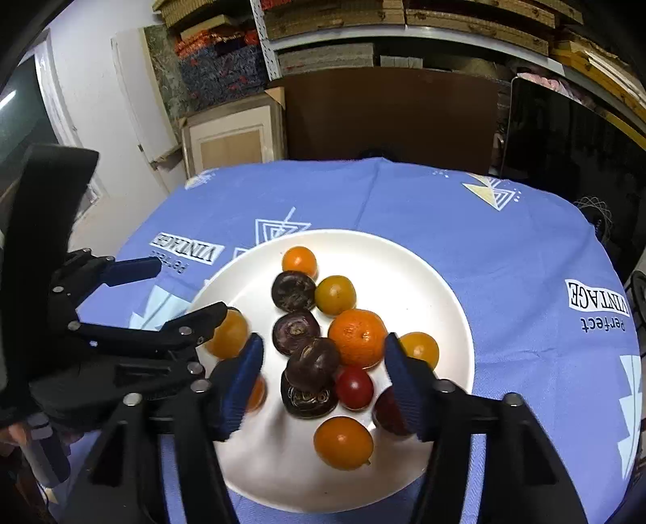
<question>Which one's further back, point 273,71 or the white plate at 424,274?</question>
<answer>point 273,71</answer>
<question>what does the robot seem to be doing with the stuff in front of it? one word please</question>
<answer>picking</answer>
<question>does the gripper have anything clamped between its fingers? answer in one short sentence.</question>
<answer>no, its fingers are open around some of the fruit with nothing clamped between them.</answer>
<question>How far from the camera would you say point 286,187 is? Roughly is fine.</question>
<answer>395 millimeters</answer>
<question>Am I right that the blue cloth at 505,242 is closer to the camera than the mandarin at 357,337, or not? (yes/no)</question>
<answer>no</answer>
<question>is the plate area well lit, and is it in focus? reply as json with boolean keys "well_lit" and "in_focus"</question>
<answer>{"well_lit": true, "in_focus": true}</answer>
